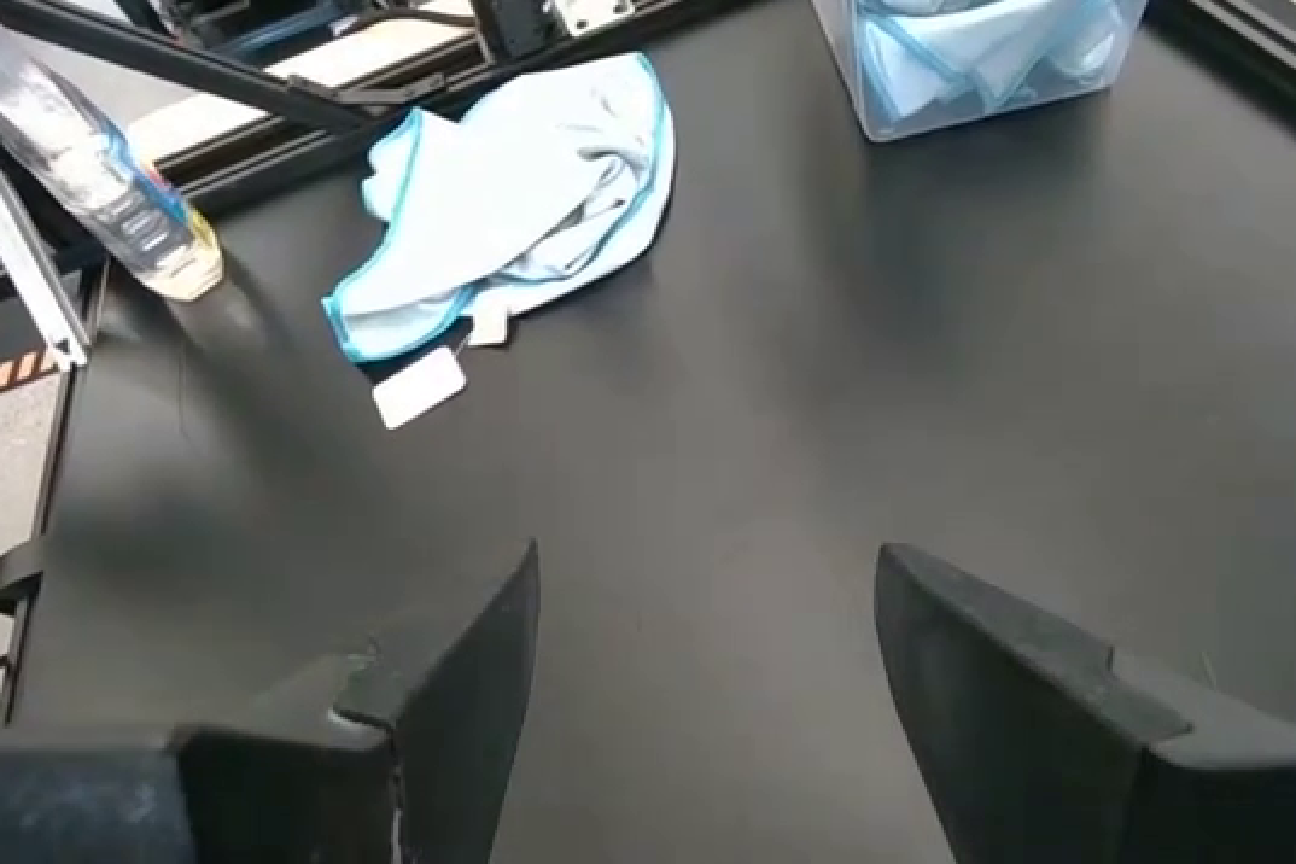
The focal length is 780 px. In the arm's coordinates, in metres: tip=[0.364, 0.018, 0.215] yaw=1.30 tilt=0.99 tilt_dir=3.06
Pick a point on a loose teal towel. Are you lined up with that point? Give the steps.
Loose teal towel: pixel (517, 201)
Where the gripper would land, going straight down: (832, 813)
Error right in the image ~ -0.133 m
Error up in the image ~ 0.327 m
Image right, in the arm's axes = (cos(yaw), sin(yaw)) = (cos(1.30), sin(1.30)) = (0.267, 0.964)
Image up, in the arm's axes = (-sin(yaw), cos(yaw)) = (-0.964, 0.267)
Move = error right * image right + error up * image up = -0.133 * (0.267, 0.964) + 0.327 * (-0.964, 0.267) = (-0.351, -0.041) m
Goal = tip + move = (0.364, 0.018) + (-0.351, -0.041) = (0.013, -0.023) m
Distance to move = sqrt((-0.351)**2 + (-0.041)**2) = 0.353 m
Lined up (within 0.02 m)? 0.353 >= 0.02, so no
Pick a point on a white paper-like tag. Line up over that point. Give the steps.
White paper-like tag: pixel (418, 392)
Where the gripper would land, going straight down: (832, 813)
Error right in the image ~ -0.198 m
Error up in the image ~ 0.223 m
Image right, in the arm's axes = (cos(yaw), sin(yaw)) = (cos(1.30), sin(1.30)) = (0.267, 0.964)
Image up, in the arm's axes = (-sin(yaw), cos(yaw)) = (-0.964, 0.267)
Move = error right * image right + error up * image up = -0.198 * (0.267, 0.964) + 0.223 * (-0.964, 0.267) = (-0.268, -0.131) m
Goal = tip + move = (0.364, 0.018) + (-0.268, -0.131) = (0.096, -0.113) m
Distance to move = sqrt((-0.268)**2 + (-0.131)**2) = 0.298 m
Lined up before moving (within 0.02 m)? 0.298 >= 0.02, so no
